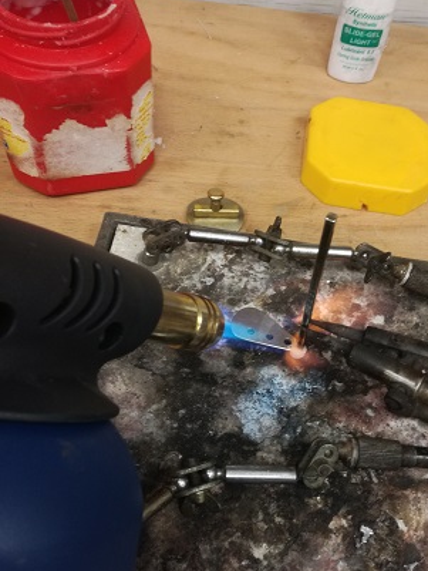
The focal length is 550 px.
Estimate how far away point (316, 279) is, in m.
0.228
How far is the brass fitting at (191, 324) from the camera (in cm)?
22.7
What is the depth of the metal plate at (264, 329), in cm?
26.7
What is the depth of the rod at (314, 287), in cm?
23.0
